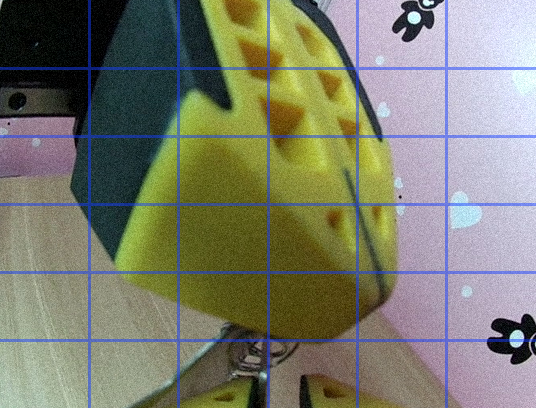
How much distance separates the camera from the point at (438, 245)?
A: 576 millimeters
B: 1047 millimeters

A: 576 millimeters

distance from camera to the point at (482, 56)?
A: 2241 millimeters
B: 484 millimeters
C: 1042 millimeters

B: 484 millimeters

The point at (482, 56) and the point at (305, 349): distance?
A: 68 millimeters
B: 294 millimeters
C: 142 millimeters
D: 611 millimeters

D: 611 millimeters

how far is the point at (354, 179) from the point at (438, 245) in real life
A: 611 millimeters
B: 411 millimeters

A: 611 millimeters

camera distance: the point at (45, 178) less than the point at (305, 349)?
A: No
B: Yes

A: No

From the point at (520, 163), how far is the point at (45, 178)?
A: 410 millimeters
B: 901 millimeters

B: 901 millimeters

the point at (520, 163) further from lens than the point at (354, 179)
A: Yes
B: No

A: Yes

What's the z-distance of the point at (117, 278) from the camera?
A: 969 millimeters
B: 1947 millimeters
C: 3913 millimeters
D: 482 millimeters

D: 482 millimeters

